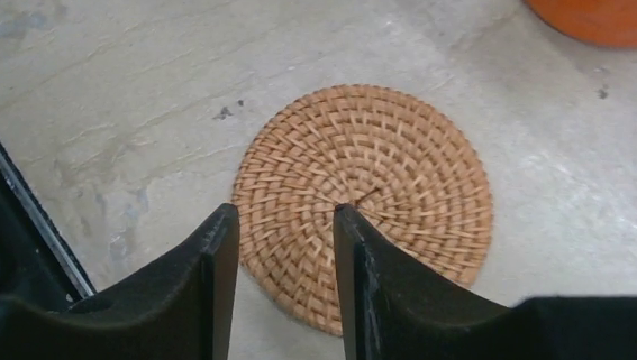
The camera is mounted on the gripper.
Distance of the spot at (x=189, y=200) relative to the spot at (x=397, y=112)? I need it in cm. 9.3 cm
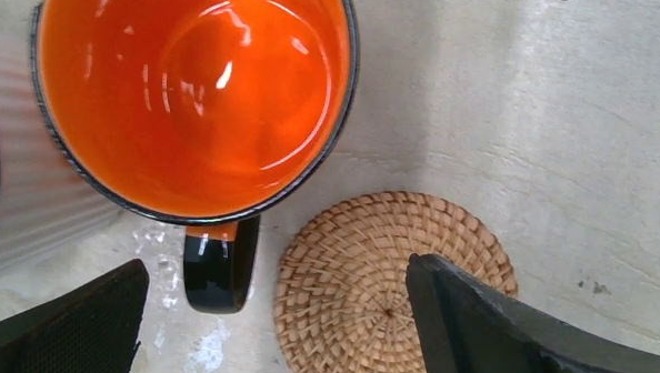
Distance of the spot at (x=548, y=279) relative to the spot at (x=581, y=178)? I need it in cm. 4.6 cm
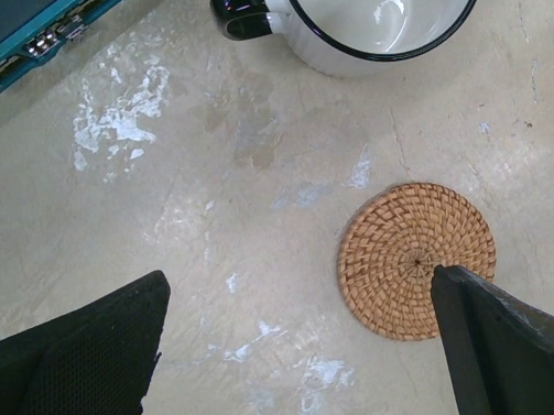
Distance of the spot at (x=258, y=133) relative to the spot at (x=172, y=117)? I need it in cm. 5.1 cm
